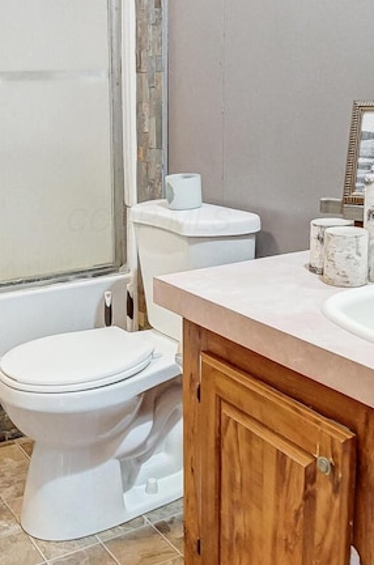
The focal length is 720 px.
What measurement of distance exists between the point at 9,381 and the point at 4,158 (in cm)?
95

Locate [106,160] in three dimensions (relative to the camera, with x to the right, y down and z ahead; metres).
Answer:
(-0.31, -0.47, 2.70)

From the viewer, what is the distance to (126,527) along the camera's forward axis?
2.07m

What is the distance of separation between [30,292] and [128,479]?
0.80m

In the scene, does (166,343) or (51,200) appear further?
(51,200)

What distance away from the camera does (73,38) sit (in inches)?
99.7

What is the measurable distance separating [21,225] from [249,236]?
96 centimetres

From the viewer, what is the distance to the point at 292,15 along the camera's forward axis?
1.83 m

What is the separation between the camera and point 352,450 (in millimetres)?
1111

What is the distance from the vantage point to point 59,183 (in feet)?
8.63

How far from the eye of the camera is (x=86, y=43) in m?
2.56

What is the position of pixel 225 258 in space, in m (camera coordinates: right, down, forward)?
(0.11, -0.07, 2.01)

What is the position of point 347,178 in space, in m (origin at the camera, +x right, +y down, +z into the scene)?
(0.36, -0.24, 1.61)

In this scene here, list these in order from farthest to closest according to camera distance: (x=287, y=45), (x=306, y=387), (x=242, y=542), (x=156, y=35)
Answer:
(x=156, y=35)
(x=287, y=45)
(x=242, y=542)
(x=306, y=387)

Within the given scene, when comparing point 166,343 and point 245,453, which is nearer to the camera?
point 245,453

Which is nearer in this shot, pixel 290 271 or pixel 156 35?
pixel 290 271

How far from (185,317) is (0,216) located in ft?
4.31

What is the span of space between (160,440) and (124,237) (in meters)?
0.89

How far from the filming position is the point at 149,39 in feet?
7.88

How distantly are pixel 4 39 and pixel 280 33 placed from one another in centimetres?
105

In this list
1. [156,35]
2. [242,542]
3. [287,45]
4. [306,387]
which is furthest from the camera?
[156,35]

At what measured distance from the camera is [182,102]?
2.32 metres

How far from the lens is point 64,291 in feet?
8.73
